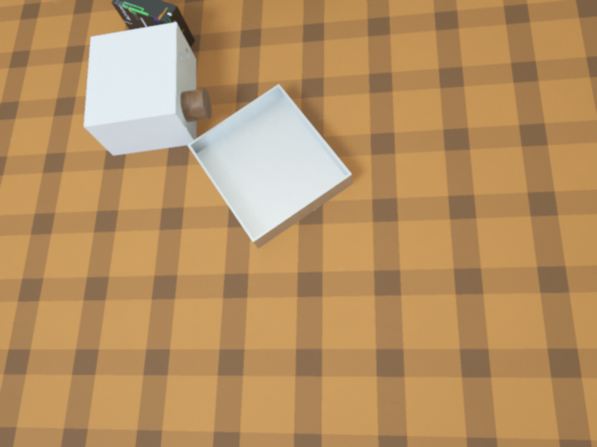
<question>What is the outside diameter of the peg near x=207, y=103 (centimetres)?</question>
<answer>2.4</answer>
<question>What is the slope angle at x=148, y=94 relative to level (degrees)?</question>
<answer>0</answer>
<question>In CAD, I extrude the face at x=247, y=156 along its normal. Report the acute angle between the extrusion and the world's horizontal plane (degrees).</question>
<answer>90</answer>
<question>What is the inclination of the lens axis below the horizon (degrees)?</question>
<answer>68</answer>
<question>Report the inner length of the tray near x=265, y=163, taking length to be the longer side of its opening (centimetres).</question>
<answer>9.7</answer>
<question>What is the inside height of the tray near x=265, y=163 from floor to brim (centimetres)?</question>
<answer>1.5</answer>
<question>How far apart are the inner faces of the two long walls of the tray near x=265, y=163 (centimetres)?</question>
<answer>8.4</answer>
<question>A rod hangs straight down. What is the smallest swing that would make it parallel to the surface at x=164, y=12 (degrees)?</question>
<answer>89</answer>
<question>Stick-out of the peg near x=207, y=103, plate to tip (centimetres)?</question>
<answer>1.8</answer>
